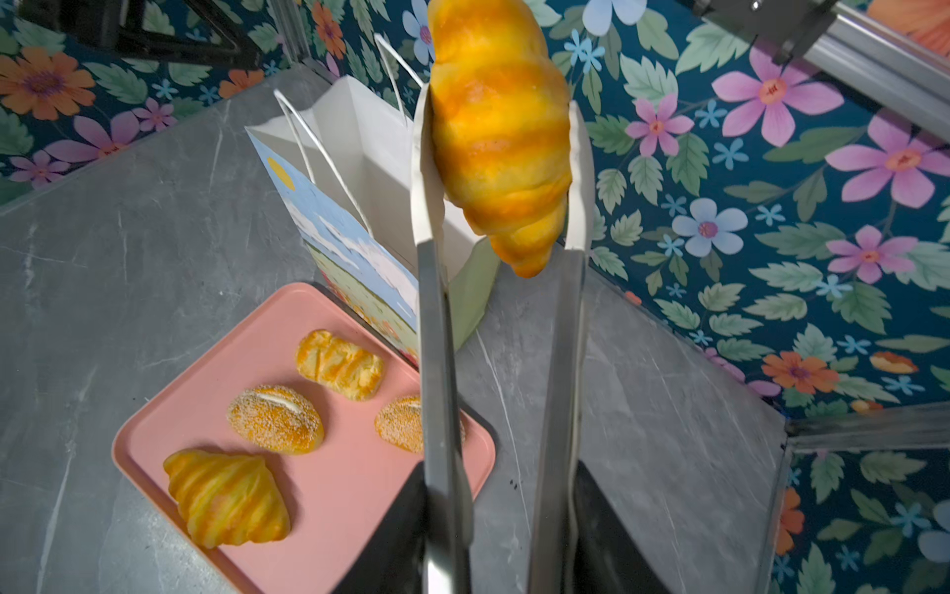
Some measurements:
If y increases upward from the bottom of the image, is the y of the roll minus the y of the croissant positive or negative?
Negative.
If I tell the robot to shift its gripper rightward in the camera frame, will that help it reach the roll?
No.
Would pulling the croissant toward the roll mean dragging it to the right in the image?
No.
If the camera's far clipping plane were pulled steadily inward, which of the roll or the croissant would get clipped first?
The roll.
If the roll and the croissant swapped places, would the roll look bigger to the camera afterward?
Yes.
